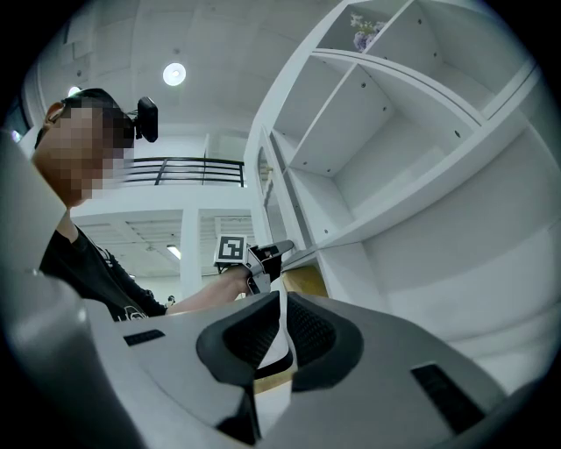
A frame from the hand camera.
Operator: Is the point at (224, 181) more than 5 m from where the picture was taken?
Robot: no
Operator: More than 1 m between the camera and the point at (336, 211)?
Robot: no
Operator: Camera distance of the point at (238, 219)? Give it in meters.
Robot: 2.63 m
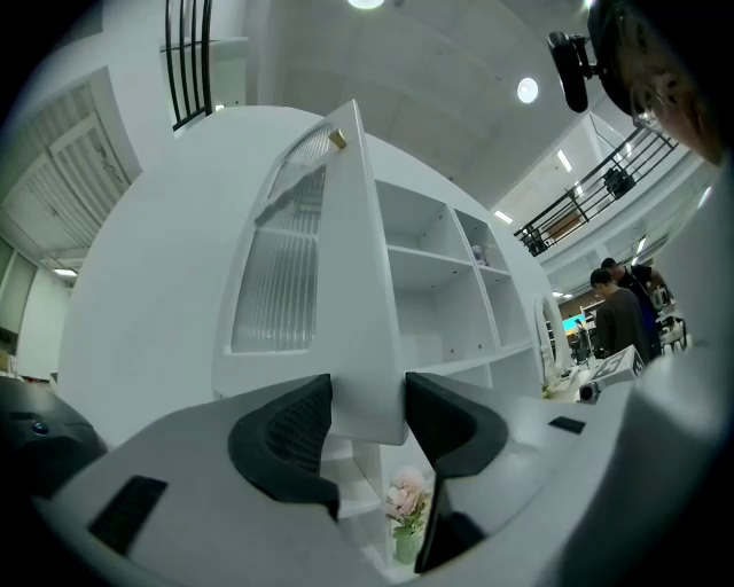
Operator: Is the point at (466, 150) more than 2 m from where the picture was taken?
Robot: yes
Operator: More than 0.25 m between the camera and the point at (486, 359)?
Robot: yes
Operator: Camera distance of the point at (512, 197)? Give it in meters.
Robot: 3.72 m
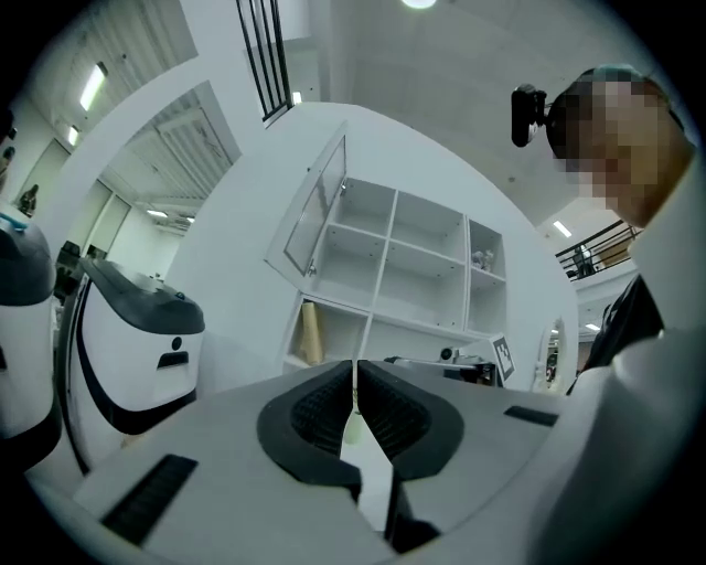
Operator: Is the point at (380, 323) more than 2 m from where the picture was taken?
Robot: no
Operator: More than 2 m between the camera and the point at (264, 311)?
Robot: no
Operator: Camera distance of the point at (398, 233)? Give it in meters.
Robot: 1.00 m
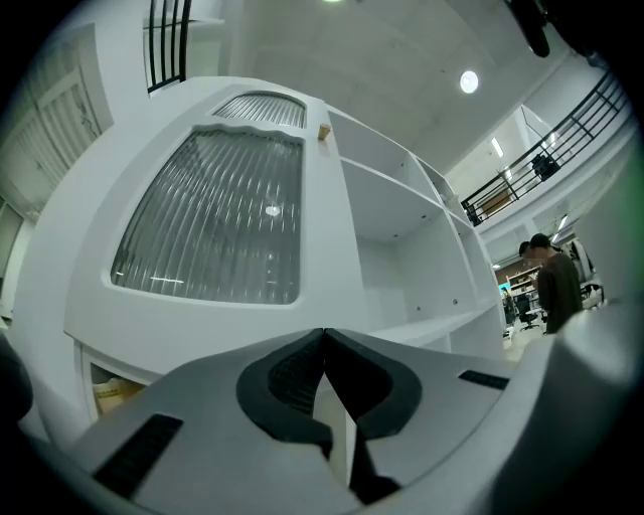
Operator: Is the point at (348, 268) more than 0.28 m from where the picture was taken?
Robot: no
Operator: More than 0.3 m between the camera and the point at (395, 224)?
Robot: yes
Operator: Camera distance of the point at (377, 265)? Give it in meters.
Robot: 0.52 m
